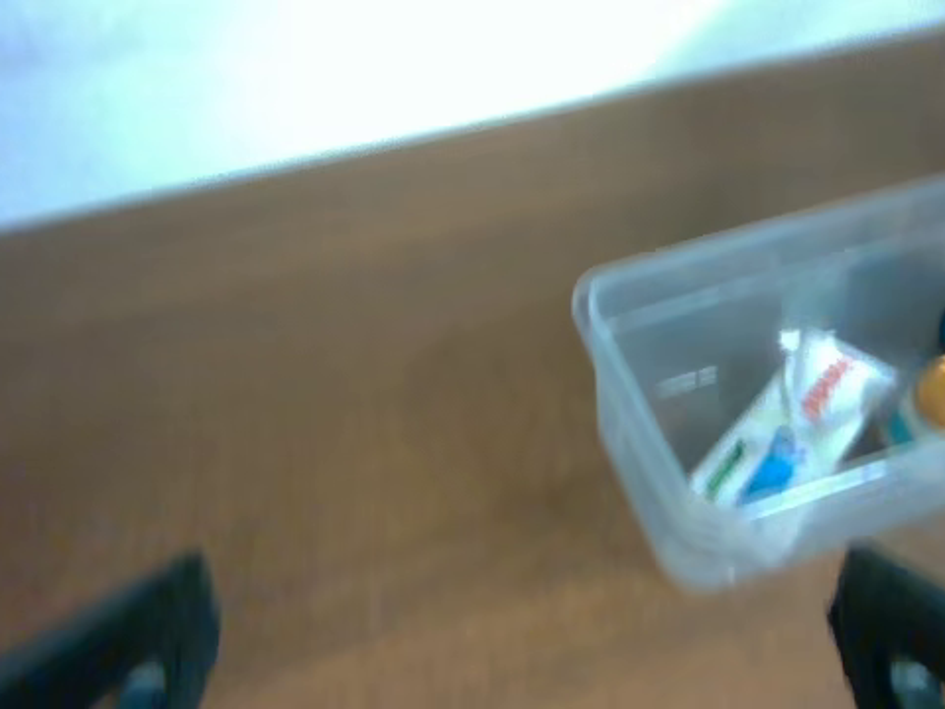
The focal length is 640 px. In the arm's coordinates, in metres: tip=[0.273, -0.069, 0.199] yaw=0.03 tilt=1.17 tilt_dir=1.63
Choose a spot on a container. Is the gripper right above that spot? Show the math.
Container: at (851, 266)
Where the gripper would land: below the image
Gap right in the image: about 0.163 m
Gap up in the image: about 0.225 m
Image right, in the arm's axes = (cos(yaw), sin(yaw)) = (cos(0.03), sin(0.03)) = (1.000, 0.030)
Image up, in the arm's axes = (-sin(yaw), cos(yaw)) = (-0.030, 1.000)
Move = gap right * image right + gap up * image up = 0.163 * (1.000, 0.030) + 0.225 * (-0.030, 1.000) = (0.156, 0.230) m
New position = tip + move = (0.273, -0.069) + (0.156, 0.230) = (0.429, 0.161) m
Length of the move = sqrt(0.156^2 + 0.230^2) = 0.278 m
Lined up (within 0.02 m)? 0.278 >= 0.02, so no
